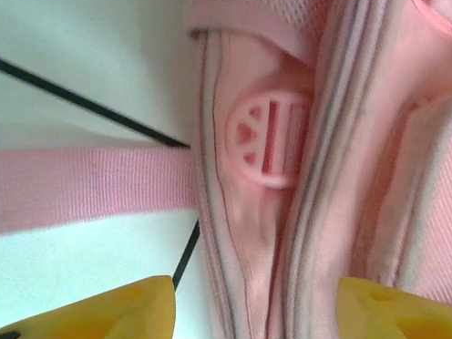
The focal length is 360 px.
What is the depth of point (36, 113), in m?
0.12
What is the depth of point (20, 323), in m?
0.07
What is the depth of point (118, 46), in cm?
12.7
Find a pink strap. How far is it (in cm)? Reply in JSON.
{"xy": [12, 190], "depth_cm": 11.8}
